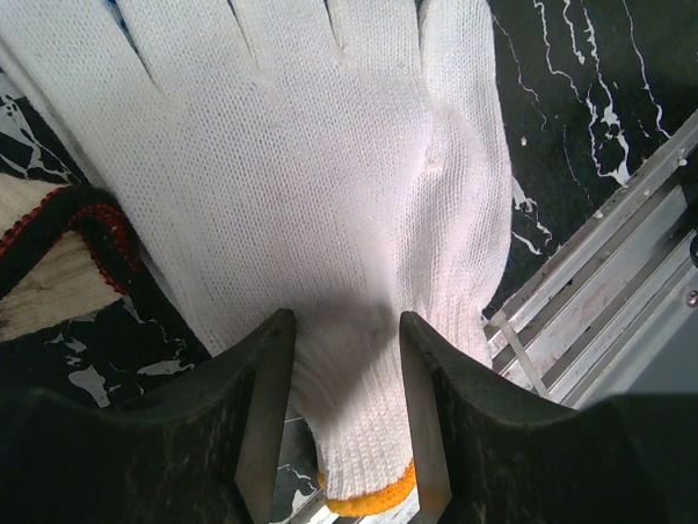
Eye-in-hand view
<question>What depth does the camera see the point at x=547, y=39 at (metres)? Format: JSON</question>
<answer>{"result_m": 0.187}</answer>
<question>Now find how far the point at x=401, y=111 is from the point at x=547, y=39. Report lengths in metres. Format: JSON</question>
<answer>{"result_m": 0.088}</answer>
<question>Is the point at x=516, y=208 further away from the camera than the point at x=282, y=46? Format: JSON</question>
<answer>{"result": true}</answer>
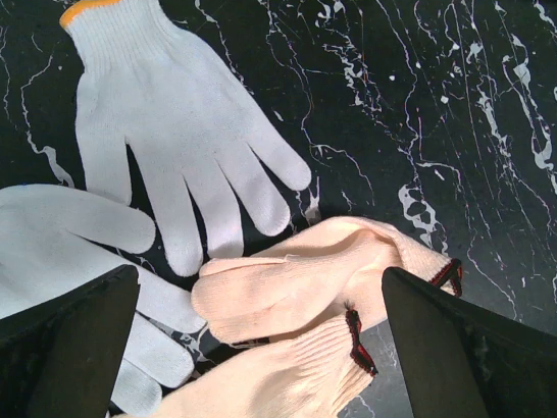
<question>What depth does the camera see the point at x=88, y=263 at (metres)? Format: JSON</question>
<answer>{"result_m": 0.273}</answer>
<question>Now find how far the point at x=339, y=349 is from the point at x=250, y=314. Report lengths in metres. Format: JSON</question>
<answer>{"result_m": 0.066}</answer>
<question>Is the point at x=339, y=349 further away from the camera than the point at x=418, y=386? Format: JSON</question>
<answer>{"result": true}</answer>
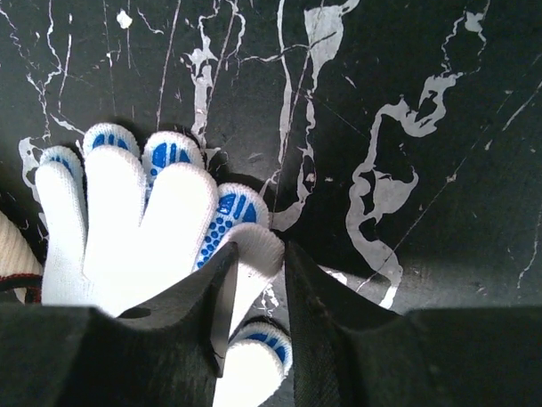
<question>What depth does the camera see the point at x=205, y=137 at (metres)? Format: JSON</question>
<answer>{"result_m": 0.145}</answer>
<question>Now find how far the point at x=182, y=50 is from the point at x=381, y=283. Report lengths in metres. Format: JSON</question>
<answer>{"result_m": 0.123}</answer>
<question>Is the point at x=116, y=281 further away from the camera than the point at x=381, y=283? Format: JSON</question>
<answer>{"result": true}</answer>
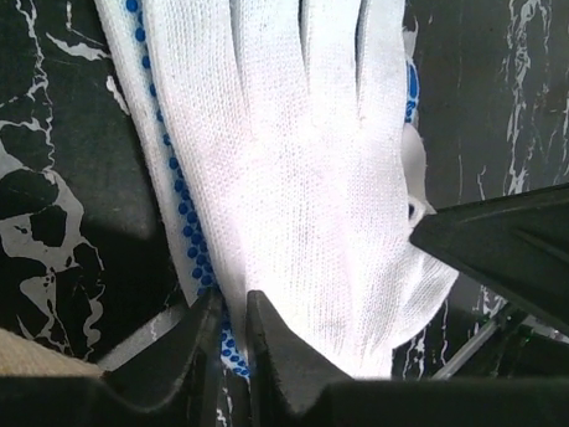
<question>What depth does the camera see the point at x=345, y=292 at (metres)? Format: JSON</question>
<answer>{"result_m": 0.179}</answer>
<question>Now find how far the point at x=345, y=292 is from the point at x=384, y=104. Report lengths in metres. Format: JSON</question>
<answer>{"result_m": 0.070}</answer>
